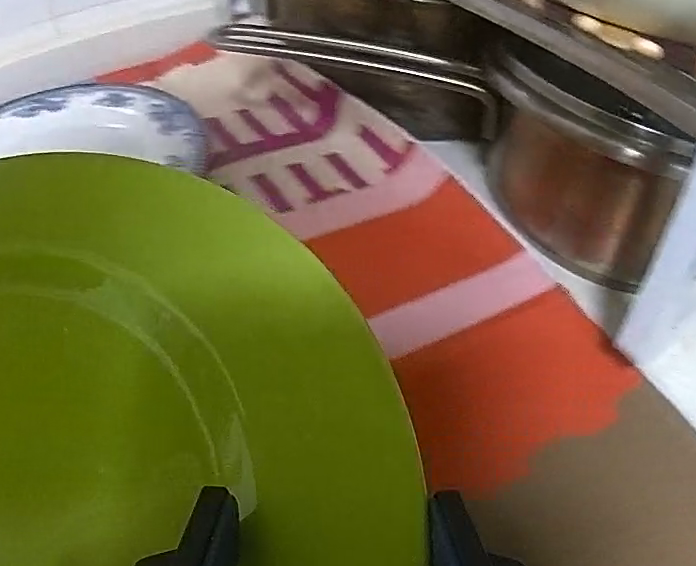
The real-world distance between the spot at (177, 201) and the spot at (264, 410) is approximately 0.067m.
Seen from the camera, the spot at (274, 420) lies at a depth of 0.127m.
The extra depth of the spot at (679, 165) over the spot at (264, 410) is 0.101m.
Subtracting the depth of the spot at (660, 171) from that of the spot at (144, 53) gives 0.203m.
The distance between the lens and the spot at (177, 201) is 0.163m.
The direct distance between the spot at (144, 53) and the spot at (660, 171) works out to 0.375m.
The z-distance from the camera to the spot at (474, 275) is 0.292m.
